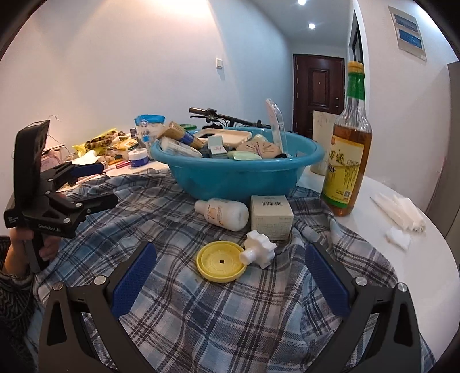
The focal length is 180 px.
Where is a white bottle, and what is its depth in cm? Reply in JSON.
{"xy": [223, 214], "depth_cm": 23.1}
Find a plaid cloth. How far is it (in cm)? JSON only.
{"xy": [201, 310], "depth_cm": 14.4}
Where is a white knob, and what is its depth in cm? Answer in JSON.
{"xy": [259, 248], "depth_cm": 18.1}
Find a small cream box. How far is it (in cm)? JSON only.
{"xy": [272, 217], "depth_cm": 21.2}
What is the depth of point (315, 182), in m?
0.39
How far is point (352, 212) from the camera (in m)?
0.28
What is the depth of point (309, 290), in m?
0.15
